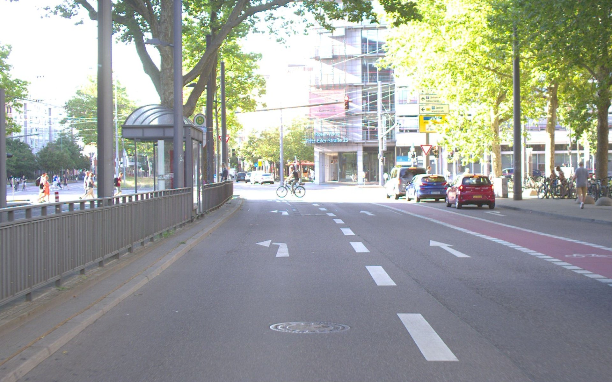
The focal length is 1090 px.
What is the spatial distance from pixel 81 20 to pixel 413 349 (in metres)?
32.0

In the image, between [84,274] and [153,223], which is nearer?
[84,274]

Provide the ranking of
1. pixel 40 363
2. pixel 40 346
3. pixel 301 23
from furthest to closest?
pixel 301 23 > pixel 40 346 > pixel 40 363

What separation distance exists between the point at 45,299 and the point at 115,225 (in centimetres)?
415

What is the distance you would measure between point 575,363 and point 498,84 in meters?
55.9

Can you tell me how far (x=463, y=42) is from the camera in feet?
194

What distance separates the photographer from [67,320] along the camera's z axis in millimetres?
10492

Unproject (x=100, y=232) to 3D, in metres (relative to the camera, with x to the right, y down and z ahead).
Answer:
(-2.68, 0.59, 14.35)

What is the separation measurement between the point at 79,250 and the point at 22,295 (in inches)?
107

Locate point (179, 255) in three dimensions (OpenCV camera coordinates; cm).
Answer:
(-215, 118, 1889)

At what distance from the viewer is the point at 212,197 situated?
33.2 meters

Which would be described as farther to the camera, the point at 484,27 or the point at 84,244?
the point at 484,27

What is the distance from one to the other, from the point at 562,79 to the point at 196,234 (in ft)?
129

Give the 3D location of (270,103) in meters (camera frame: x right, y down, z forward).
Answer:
(-1.78, -4.35, 57.45)

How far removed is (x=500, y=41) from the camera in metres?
51.0

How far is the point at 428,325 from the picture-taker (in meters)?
11.0

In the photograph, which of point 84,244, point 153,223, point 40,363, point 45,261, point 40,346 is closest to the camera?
point 40,363

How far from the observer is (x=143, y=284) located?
14260 millimetres

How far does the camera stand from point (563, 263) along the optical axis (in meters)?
18.5

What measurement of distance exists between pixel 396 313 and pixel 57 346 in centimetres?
425

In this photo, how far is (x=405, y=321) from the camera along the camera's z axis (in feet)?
37.1

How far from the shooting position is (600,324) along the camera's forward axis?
11.4 metres
